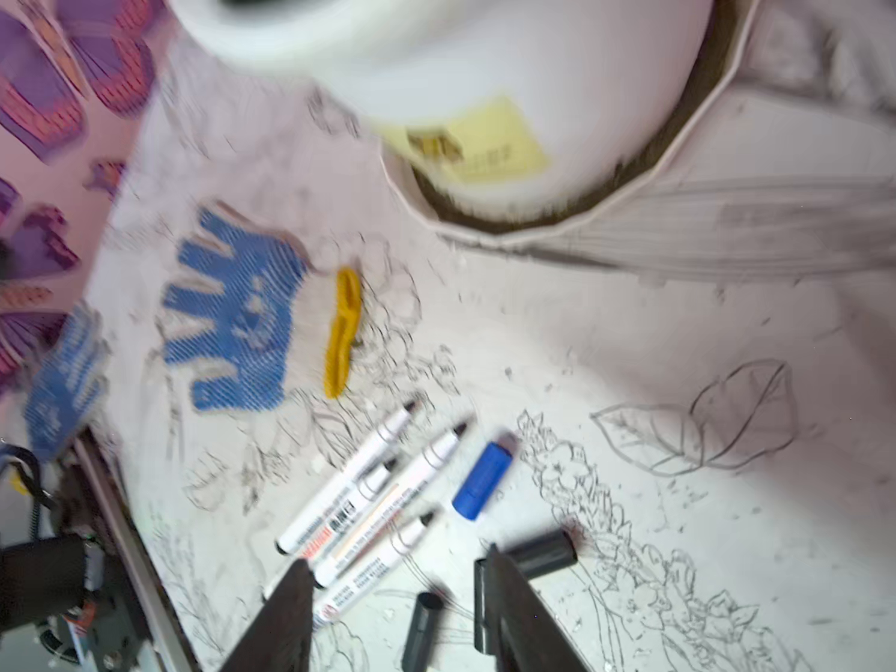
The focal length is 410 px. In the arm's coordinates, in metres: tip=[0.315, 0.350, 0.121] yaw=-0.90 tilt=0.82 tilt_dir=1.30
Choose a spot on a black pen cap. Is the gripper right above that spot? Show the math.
Black pen cap: at (427, 611)
Where the gripper would land: (522, 503)
Offset right in the picture ≈ -0.046 m
Offset up in the picture ≈ -0.049 m
Picture right, in the arm's axes = (cos(yaw), sin(yaw)) = (cos(-0.90), sin(-0.90)) = (0.622, -0.783)
Picture up, in the arm's axes = (-sin(yaw), cos(yaw)) = (0.783, 0.622)
Move = offset right × picture right + offset up × picture up = -0.046 × (0.622, -0.783) + (-0.049) × (0.783, 0.622) = (-0.067, 0.006) m
New position = tip + move = (0.315, 0.350) + (-0.067, 0.006) = (0.248, 0.356) m
Distance to move = √((-0.067)² + 0.006²) = 0.067 m
Lined up (within 0.02 m)? 0.067 ≥ 0.02, so no
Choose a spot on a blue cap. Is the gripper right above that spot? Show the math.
Blue cap: at (490, 466)
Where the gripper would land: (522, 503)
Offset right in the picture ≈ -0.011 m
Offset up in the picture ≈ 0.015 m
Picture right, in the arm's axes = (cos(yaw), sin(yaw)) = (cos(-0.90), sin(-0.90)) = (0.622, -0.783)
Picture up, in the arm's axes = (-sin(yaw), cos(yaw)) = (0.783, 0.622)
Move = offset right × picture right + offset up × picture up = -0.011 × (0.622, -0.783) + 0.015 × (0.783, 0.622) = (0.005, 0.018) m
New position = tip + move = (0.315, 0.350) + (0.005, 0.018) = (0.320, 0.368) m
Distance to move = √(0.005² + 0.018²) = 0.019 m
Lined up (within 0.02 m)? 0.019 < 0.02, so yes
